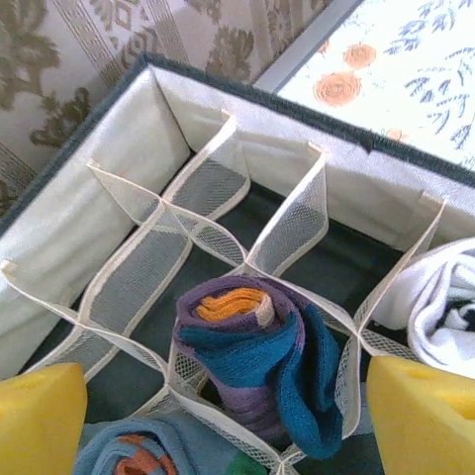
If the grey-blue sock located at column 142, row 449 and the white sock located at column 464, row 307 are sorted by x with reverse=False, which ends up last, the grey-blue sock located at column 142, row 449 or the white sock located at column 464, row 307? the white sock
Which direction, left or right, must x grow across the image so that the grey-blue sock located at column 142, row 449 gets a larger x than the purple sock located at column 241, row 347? left
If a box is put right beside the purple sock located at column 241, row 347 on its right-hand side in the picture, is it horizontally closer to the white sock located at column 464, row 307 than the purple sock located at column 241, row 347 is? yes
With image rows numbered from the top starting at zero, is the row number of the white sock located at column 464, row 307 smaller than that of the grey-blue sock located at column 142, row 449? yes
